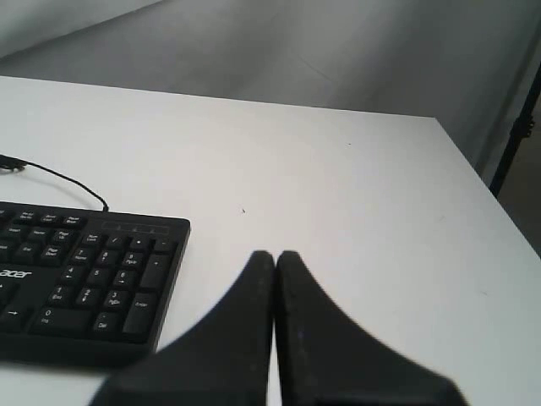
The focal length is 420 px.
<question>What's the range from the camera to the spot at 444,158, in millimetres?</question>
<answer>570 mm</answer>
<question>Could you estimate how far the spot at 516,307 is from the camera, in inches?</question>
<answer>14.2 in</answer>
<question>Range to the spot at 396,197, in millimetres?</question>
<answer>482 mm</answer>
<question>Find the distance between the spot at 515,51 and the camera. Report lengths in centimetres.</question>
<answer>82.5 cm</answer>
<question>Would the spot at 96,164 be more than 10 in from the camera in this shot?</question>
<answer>Yes</answer>
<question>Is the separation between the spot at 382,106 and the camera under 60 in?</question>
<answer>Yes</answer>
